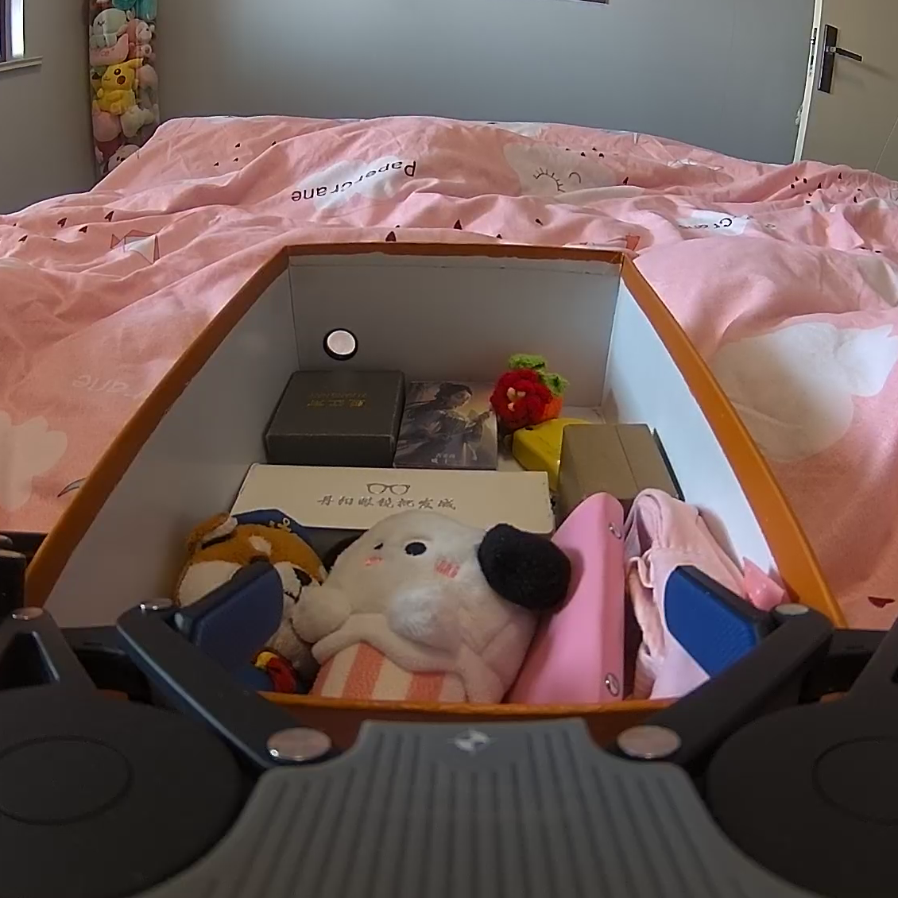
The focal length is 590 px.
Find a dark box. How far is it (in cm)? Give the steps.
Location: (335, 416)
Endpoints: (272, 416), (401, 419)
Size in pixels = √((401 − 272)² + (419 − 416)²) = 129 px
Actual size ≈ 7.7 cm
Depth = focal length × actual size / size in pixels = 590 × 7.7 / 129 = 35.2 cm
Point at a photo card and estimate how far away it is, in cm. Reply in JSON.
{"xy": [447, 424], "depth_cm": 34.6}
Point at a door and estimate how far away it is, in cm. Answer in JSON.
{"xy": [884, 39], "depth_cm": 139.1}
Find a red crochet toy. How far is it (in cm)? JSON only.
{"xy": [522, 396], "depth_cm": 34.7}
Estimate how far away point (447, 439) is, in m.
0.34
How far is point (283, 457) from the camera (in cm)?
32.3
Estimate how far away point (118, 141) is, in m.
1.76
